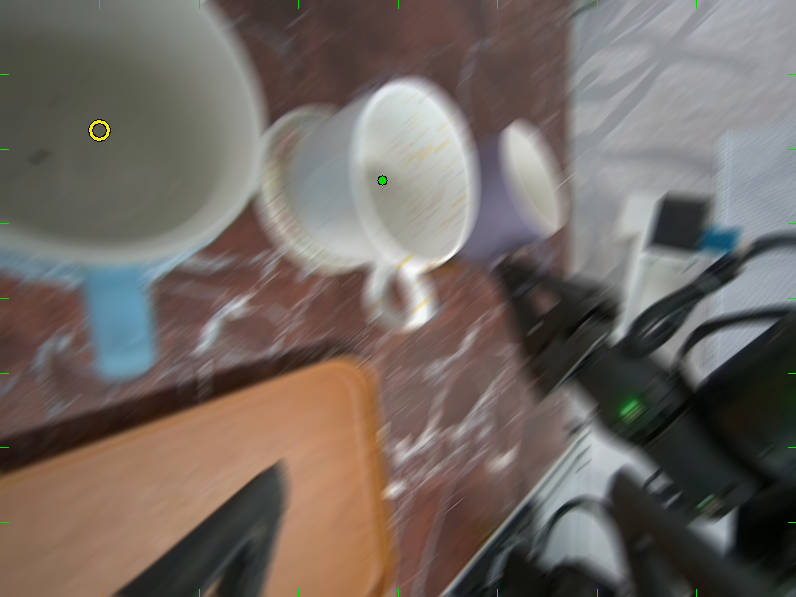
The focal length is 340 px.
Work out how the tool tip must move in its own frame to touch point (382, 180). left by 0.045 meters, up by 0.047 meters, forward by 0.208 meters
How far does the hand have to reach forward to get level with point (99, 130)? 0.114 meters
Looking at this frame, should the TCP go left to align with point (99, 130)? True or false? true
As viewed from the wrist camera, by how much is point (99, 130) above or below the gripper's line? up by 0.083 meters
